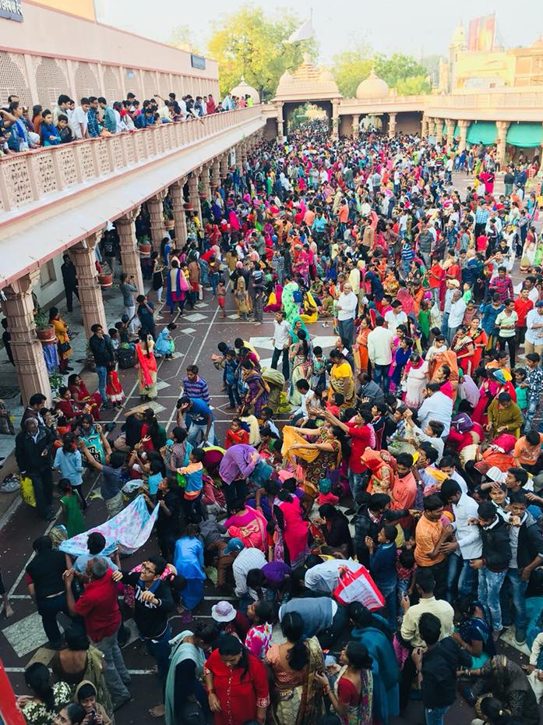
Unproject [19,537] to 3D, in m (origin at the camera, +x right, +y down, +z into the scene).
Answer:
(-3.05, 2.12, 7.44)

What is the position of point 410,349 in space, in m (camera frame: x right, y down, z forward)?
(2.07, -0.19, 9.13)

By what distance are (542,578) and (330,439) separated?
2529 mm

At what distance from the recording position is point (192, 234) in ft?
64.4

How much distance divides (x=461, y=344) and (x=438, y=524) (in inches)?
165

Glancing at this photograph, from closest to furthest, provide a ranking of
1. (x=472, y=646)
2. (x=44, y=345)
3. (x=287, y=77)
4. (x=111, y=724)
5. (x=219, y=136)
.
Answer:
(x=111, y=724), (x=472, y=646), (x=44, y=345), (x=219, y=136), (x=287, y=77)

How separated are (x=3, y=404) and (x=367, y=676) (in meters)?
7.97

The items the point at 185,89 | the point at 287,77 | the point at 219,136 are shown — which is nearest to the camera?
the point at 219,136

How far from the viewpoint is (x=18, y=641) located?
5.91 meters

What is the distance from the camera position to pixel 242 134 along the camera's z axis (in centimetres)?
3021

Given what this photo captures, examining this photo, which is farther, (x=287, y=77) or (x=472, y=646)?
(x=287, y=77)

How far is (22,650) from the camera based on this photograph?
580 cm

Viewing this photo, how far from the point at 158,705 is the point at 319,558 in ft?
5.93

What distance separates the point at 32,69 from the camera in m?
13.9

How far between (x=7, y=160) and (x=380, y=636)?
23.3ft

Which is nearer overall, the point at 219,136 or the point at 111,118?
the point at 111,118

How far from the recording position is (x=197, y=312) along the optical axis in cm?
1542

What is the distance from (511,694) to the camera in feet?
13.7

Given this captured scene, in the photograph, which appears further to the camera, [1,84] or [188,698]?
[1,84]

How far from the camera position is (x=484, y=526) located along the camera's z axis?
5175 mm

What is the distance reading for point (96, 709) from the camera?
4013 millimetres

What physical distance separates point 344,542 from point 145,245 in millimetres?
12465

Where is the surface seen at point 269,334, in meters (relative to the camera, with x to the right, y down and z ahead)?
(-0.03, -0.63, 13.63)
